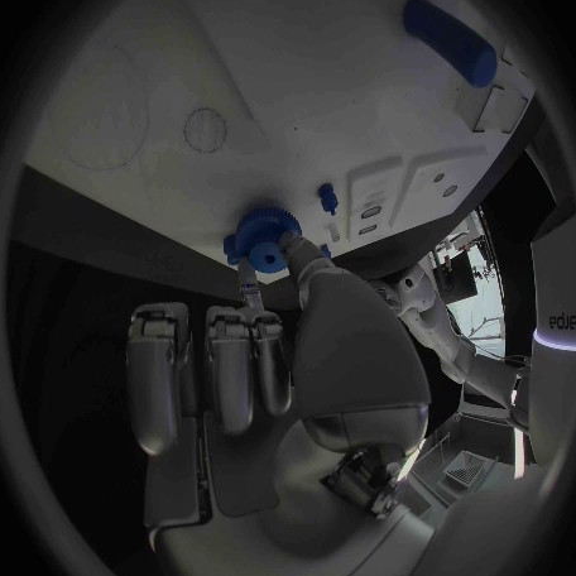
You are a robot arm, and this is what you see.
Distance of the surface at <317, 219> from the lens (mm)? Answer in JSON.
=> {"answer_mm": 176}
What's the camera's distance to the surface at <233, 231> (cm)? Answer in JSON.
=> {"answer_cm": 15.6}
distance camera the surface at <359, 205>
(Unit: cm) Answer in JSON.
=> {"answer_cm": 15.3}
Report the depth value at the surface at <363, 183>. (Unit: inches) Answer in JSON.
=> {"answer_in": 5.0}
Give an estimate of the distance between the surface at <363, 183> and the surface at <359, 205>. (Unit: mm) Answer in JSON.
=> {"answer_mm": 28}
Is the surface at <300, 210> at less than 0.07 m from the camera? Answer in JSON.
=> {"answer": false}
